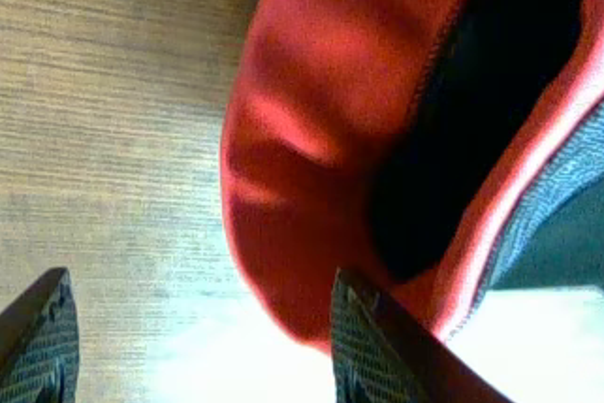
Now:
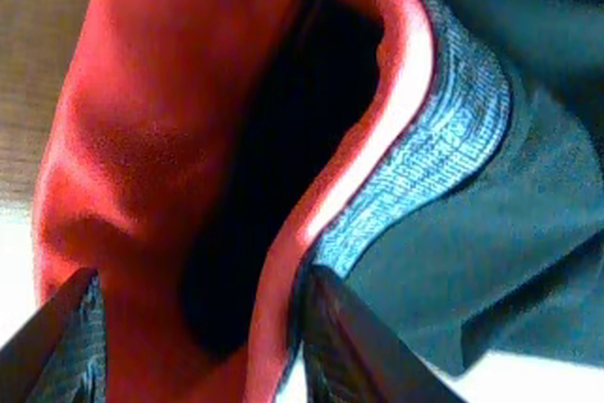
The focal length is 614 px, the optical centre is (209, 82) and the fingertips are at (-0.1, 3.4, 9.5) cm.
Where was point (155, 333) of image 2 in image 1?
[338, 248]
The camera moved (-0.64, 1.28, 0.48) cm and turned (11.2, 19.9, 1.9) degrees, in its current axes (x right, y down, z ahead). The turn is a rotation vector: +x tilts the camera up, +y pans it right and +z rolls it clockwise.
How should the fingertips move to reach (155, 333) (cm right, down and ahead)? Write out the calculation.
Match in image 1: (338, 248)
Lens distortion: small
With the camera's turn undone = (338, 248) rotated by (-11.2, -19.9, -1.9) degrees = (131, 382)
Parallax in y = 382 - 333 = 49 px
Pixels from centre = 382 - 82 = 300 px
Depth = (focal length * move down - pixels from centre * move ahead) / parallax = (614 * 1.28 - 300 * 0.48) / 49 = (785.92 - 144) / 49 = 641.92 / 49 = 13.1 cm
Right of the camera = (x - centre x) * depth / focal length = (155 - 209) * 13.1 / 614 = -1.2 cm
Down from the camera = (y - centre y) * depth / focal length = (333 - 82) * 13.1 / 614 = 5.4 cm
Offset = (right, down, depth) - fingertips = (-1.2, 5.4, 13.1) - (-0.1, 3.4, 9.5) = (-1.1, 2.0, 3.6) cm
Is that point where the fingertips would close? no
